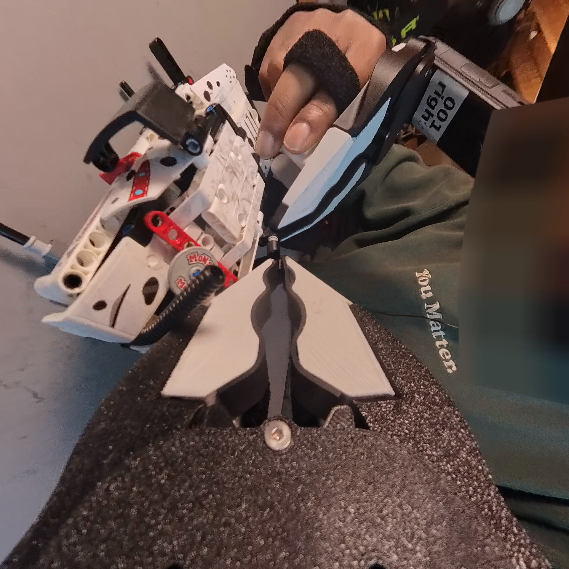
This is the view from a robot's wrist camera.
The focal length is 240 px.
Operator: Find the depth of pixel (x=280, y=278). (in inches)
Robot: 5.4 in
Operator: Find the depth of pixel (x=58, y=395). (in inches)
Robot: 4.9 in
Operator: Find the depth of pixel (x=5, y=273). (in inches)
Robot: 4.3 in
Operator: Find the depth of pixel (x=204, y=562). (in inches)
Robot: 1.5 in
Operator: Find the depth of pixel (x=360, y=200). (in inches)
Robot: 16.4 in
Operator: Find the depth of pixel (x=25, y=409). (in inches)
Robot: 4.5 in
